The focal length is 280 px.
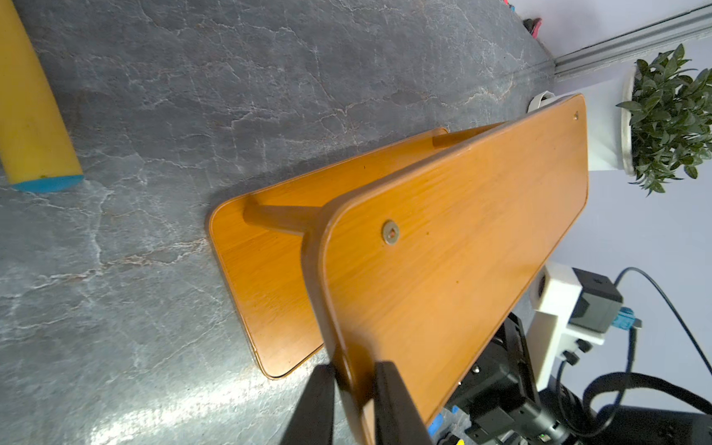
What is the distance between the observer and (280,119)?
8.60 inches

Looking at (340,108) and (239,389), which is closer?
(239,389)

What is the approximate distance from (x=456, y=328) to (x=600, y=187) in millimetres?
662

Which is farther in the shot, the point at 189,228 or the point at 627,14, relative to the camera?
the point at 627,14

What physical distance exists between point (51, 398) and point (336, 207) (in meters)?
0.189

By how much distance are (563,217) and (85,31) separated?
1.060 feet

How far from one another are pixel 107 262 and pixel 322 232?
0.503 feet

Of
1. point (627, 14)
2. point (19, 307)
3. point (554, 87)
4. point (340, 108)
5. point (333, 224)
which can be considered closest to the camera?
point (333, 224)

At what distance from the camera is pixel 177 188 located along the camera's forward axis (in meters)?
0.176

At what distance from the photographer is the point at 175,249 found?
6.96 inches

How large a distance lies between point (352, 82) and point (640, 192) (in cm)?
62.3

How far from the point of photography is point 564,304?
19.7 cm

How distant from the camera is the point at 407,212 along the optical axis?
0.333 ft

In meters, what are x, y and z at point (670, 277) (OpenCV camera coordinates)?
(0.579, 0.095, 0.535)

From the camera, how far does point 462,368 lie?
13.1cm

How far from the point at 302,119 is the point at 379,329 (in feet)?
0.610

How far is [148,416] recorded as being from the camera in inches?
6.76

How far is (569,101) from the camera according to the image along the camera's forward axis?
0.221 meters

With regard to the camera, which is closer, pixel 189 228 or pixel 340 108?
pixel 189 228

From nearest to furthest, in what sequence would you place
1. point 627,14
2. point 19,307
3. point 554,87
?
point 19,307 → point 627,14 → point 554,87

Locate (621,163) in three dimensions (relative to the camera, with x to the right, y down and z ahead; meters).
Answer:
(0.415, -0.087, 0.450)

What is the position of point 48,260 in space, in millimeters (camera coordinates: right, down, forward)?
(-159, 19, 141)

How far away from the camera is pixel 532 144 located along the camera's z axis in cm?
17.8
